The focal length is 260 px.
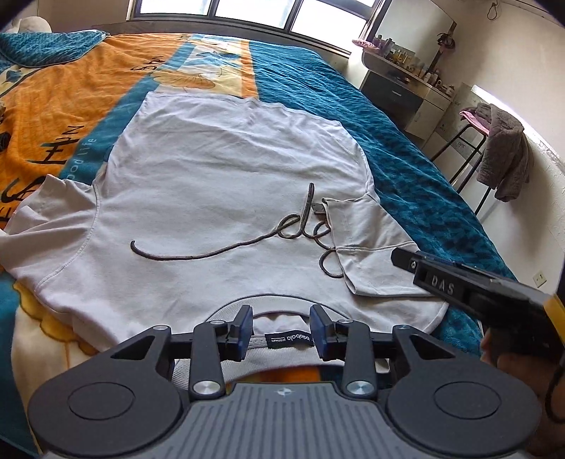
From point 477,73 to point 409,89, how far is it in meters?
0.725

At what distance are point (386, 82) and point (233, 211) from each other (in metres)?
2.006

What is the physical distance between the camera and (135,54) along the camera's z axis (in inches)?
26.40

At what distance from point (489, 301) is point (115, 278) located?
27.7 cm

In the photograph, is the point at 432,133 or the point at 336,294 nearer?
the point at 336,294

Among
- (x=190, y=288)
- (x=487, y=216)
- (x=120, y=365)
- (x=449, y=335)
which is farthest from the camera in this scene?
(x=487, y=216)

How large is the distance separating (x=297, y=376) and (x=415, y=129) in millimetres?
2438

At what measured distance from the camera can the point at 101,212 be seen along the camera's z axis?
232 millimetres

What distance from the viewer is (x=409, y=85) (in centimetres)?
179.3

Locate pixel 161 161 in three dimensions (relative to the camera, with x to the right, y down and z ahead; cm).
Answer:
(-16.5, -11.6, 31.0)

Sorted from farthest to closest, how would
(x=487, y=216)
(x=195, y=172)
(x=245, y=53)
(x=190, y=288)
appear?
(x=487, y=216) > (x=245, y=53) > (x=195, y=172) > (x=190, y=288)

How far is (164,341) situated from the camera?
79 mm

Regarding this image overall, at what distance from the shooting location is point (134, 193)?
0.865 feet

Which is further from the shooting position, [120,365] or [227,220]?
[227,220]

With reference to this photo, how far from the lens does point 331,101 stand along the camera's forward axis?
2.335ft

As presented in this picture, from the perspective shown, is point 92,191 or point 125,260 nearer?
point 125,260

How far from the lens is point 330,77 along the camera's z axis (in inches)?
36.60

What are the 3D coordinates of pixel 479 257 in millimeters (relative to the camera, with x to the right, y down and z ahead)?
(325, 16, 351)

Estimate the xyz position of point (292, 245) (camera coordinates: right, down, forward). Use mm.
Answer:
(8, -3, 281)

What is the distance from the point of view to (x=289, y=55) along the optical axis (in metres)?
1.082

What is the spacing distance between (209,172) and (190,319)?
0.679 ft

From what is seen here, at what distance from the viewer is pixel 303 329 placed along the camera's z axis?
0.643 feet

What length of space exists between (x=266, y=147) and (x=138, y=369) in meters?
0.384
